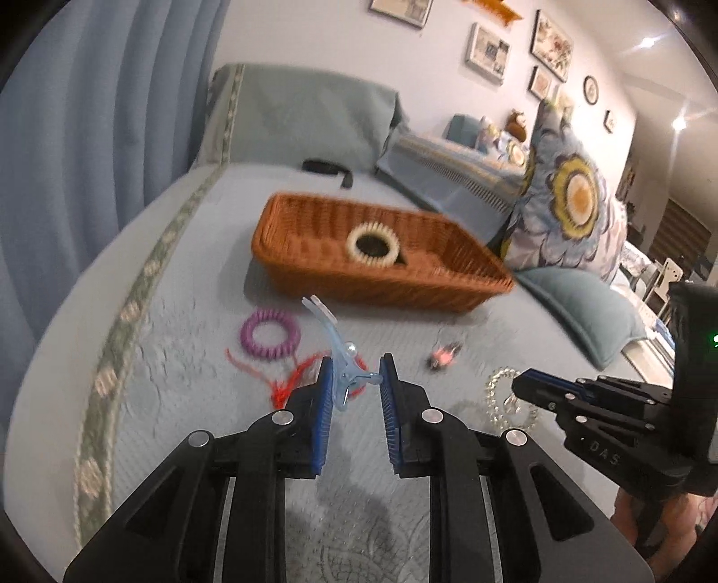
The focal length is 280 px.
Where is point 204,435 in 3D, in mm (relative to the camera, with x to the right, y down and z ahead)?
(-46, 41, 65)

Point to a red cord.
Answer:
(291,384)

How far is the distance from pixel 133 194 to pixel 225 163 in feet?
1.614

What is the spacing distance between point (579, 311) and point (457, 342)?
319mm

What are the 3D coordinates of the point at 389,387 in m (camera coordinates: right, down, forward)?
(0.011, 0.033, 0.095)

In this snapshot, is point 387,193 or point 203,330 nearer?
point 203,330

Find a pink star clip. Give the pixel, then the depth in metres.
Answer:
[444,357], 0.238 metres

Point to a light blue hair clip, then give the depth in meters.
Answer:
[338,350], 0.140 meters

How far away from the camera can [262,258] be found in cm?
21.9

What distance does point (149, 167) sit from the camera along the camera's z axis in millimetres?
515

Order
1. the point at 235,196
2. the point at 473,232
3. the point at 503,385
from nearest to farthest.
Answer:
the point at 503,385 < the point at 235,196 < the point at 473,232

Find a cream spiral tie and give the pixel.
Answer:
(373,245)

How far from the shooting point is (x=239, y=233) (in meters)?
0.371

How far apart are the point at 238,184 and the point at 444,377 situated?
641 millimetres

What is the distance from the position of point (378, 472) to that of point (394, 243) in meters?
0.220

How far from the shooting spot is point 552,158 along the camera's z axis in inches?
15.44

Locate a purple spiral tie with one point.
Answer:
[269, 334]

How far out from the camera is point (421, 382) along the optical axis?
223 mm

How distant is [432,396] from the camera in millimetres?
213

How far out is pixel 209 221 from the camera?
393 millimetres

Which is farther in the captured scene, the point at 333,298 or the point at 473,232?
the point at 473,232

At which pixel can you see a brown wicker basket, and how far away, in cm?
(314,269), 22.4 cm

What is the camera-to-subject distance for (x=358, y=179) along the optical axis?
93.0cm
